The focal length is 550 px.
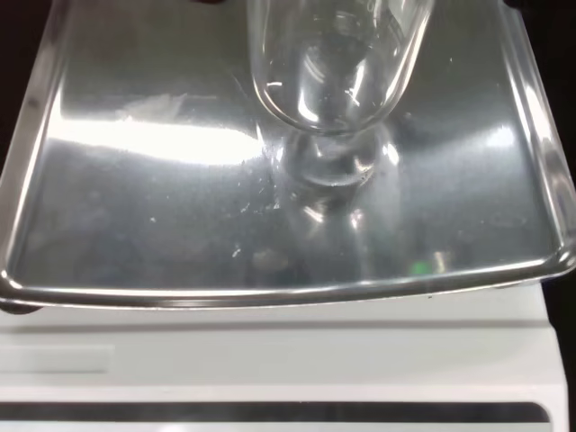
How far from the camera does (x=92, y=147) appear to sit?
20.7cm

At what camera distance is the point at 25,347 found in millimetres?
186

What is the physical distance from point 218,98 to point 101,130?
46 millimetres

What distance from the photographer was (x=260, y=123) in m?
0.20

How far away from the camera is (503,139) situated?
18.9cm

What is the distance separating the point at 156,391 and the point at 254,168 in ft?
0.27

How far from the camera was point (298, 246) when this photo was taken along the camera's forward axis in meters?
0.18

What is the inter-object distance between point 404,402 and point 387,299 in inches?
1.26

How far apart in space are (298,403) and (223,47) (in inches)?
5.54

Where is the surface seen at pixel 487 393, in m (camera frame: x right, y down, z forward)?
(0.059, 0.053, 0.167)

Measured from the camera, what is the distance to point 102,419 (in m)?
0.17

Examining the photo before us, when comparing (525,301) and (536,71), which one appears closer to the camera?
(525,301)

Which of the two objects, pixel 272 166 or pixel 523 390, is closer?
pixel 523 390

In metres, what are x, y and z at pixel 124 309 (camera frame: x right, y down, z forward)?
(-0.053, 0.030, 0.176)

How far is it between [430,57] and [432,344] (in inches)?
4.22

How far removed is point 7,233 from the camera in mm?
189

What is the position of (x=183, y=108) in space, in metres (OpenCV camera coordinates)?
(-0.041, -0.042, 0.212)

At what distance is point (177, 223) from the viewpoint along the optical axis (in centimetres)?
18.8

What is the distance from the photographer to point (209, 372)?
0.18 m

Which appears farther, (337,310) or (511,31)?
(511,31)
